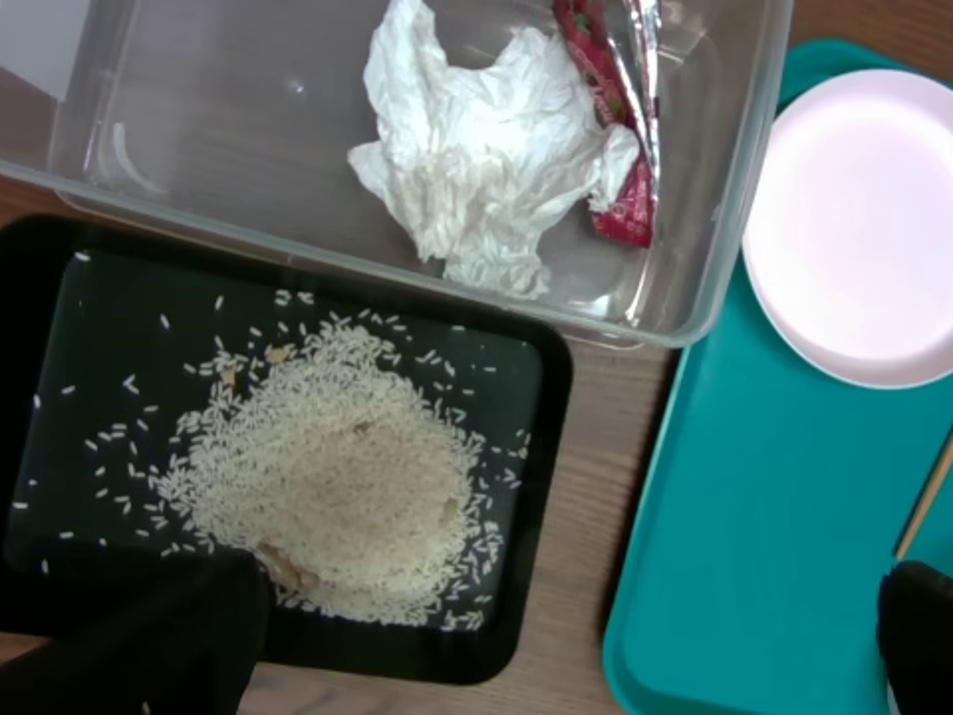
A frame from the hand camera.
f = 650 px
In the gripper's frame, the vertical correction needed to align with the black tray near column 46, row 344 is 6.1 cm down.
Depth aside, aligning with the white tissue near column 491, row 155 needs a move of 4.3 cm to the left and 2.1 cm up.
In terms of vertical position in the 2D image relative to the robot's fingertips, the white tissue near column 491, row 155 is further up.
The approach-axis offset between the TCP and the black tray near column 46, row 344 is 21.8 cm.
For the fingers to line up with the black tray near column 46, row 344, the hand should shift 26.4 cm to the left.
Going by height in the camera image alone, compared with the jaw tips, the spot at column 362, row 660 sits lower.
